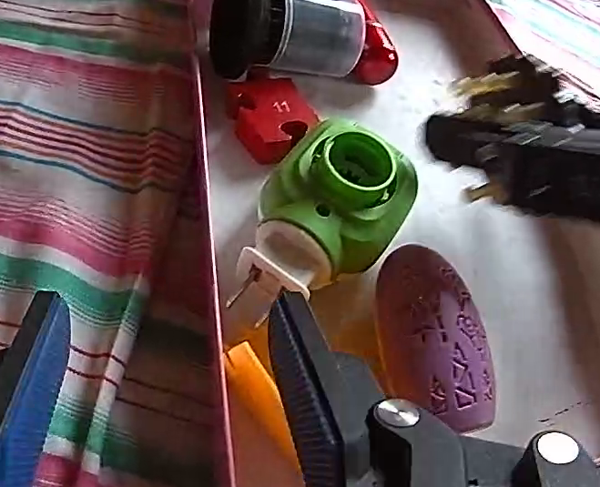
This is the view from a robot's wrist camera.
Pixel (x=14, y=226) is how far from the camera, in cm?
19.1 cm
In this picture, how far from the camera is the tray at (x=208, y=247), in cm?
17.8 cm
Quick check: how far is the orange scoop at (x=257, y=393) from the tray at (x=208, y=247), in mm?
49 mm
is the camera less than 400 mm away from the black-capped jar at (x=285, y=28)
yes
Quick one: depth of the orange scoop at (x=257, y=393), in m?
0.167 m
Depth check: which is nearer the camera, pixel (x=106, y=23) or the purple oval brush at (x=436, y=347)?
the purple oval brush at (x=436, y=347)
